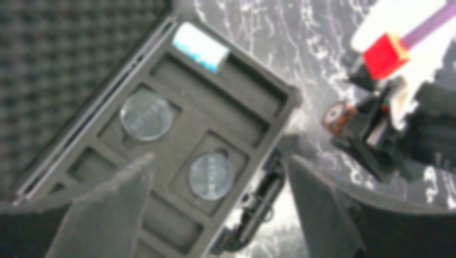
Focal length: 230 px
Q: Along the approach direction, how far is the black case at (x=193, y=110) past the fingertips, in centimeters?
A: 13.1 centimeters
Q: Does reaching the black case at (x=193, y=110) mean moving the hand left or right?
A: left
